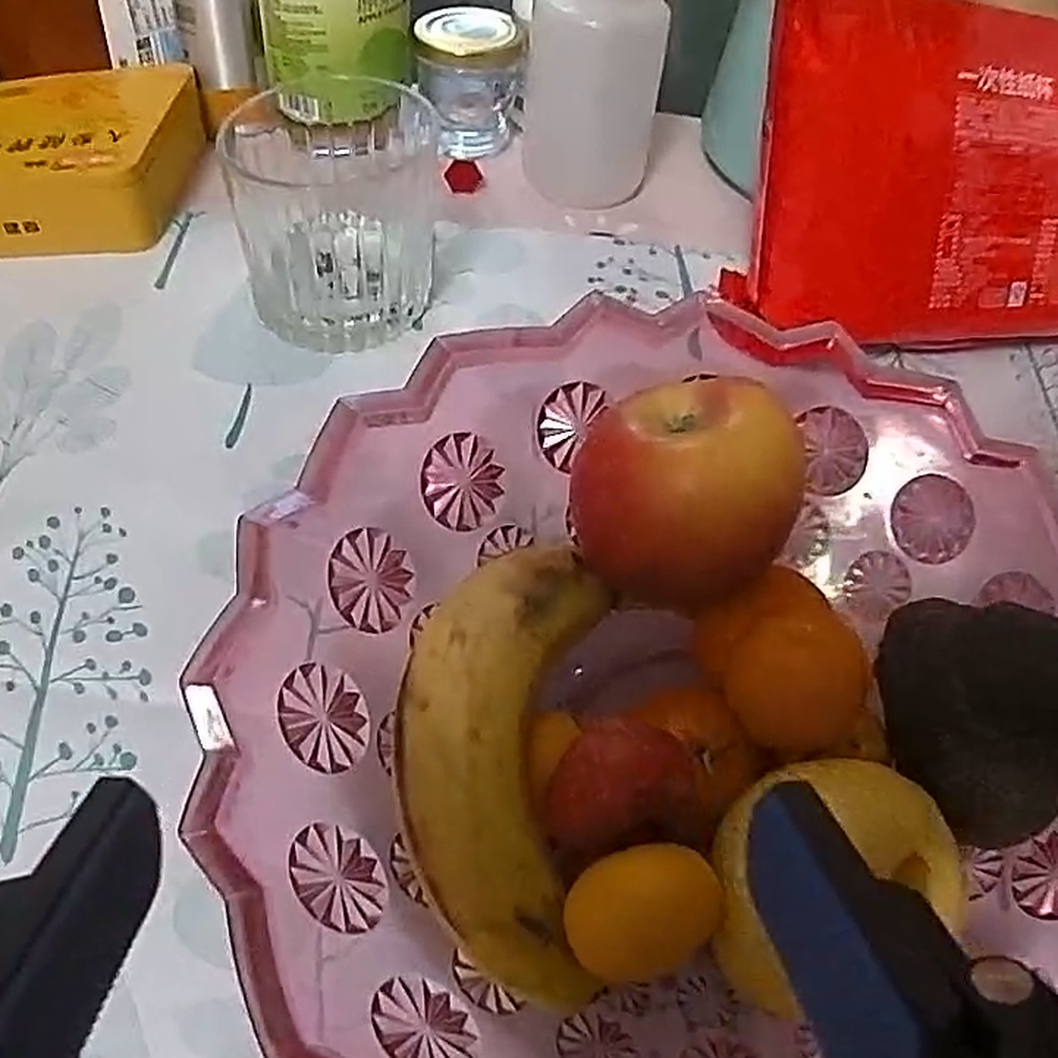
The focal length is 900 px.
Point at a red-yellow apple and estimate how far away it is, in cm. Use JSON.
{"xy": [687, 480], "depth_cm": 22.7}
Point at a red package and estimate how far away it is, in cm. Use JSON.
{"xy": [973, 169], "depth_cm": 28.7}
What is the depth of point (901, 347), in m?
0.367
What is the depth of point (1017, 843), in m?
0.203
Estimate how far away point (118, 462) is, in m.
0.328
